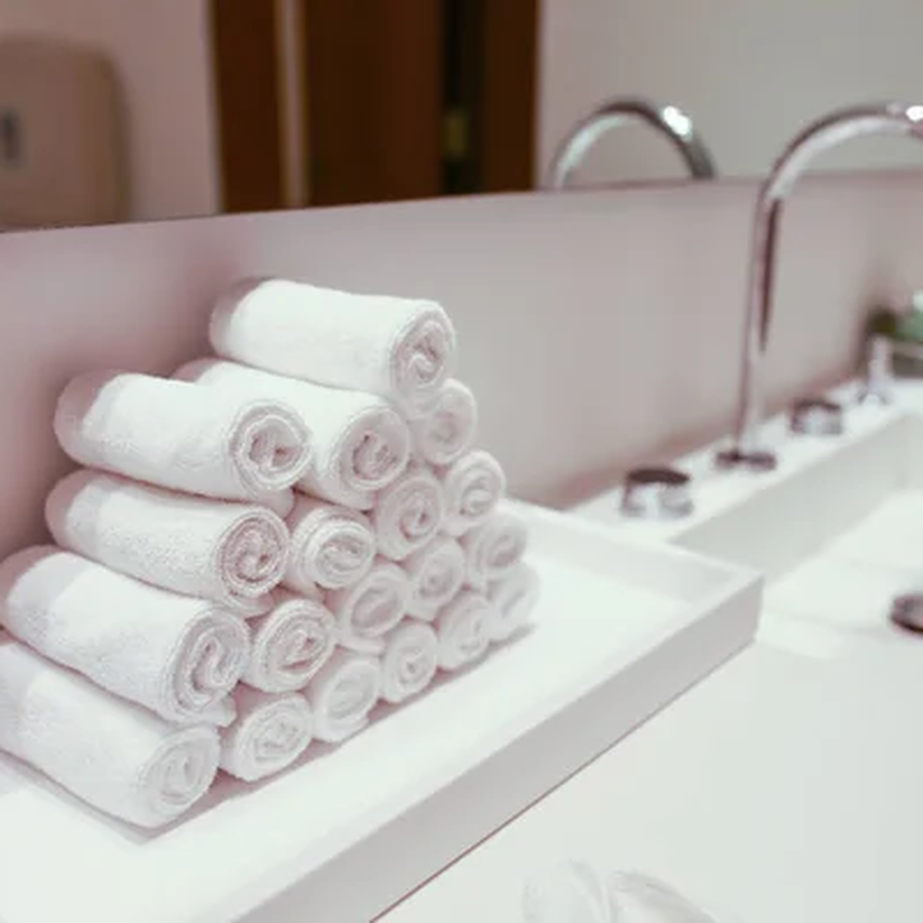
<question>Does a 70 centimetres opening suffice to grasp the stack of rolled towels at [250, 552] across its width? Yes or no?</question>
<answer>yes</answer>
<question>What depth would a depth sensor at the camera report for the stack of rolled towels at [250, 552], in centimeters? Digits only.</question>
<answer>83.9</answer>
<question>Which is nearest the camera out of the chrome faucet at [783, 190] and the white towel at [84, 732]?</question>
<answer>white towel</answer>
